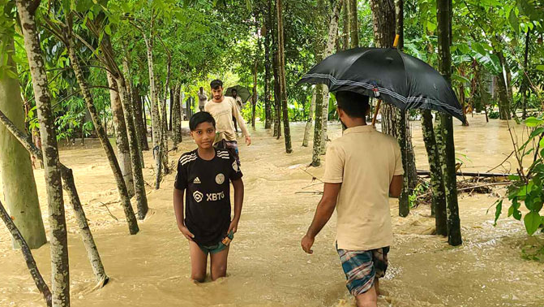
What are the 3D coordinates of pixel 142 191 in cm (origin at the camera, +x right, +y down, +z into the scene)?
(-180, 52, 730)

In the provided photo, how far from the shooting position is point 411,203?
262 inches

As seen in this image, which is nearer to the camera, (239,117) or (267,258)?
(267,258)

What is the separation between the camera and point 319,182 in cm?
946

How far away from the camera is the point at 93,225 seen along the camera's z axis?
7106mm

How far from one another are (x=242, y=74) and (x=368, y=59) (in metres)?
23.7

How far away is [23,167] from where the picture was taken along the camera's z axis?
5.33 meters

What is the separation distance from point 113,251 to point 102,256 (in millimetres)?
217

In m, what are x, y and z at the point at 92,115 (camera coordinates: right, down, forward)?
(-1.82, -0.38, 5.29)

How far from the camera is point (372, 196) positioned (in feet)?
11.6

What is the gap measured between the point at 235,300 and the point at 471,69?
16.0 m

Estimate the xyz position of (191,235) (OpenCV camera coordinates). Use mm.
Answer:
(-646, 654, 4258)

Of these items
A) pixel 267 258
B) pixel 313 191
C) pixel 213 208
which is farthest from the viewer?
pixel 313 191

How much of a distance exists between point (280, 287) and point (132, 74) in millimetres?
11280

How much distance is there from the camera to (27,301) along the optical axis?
4144 mm

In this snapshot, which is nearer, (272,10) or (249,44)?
(272,10)

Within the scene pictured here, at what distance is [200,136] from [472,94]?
18.5 metres

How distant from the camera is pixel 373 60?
12.0ft

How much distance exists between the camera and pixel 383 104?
635 cm

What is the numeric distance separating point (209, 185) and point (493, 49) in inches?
128

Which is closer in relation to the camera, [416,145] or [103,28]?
[103,28]

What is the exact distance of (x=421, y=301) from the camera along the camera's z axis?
3845 mm

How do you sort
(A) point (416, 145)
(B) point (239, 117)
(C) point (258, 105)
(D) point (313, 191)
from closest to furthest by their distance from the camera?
(D) point (313, 191) → (B) point (239, 117) → (A) point (416, 145) → (C) point (258, 105)
